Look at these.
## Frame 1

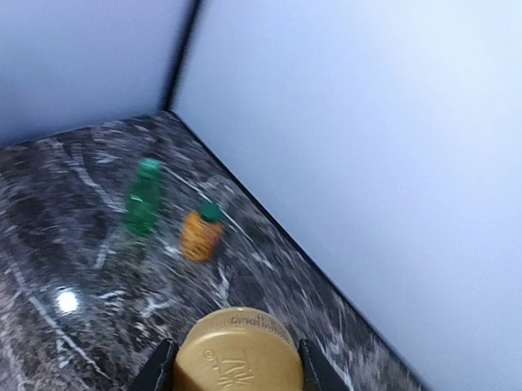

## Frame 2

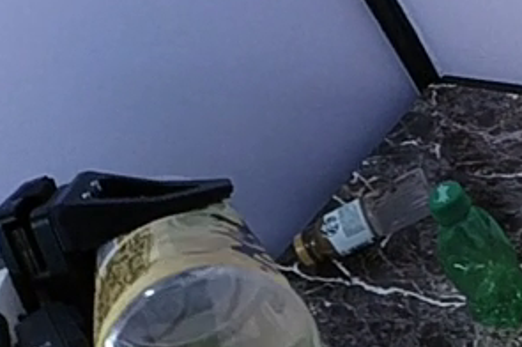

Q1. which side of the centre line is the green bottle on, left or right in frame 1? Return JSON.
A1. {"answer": "left"}

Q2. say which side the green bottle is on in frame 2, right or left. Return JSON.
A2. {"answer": "right"}

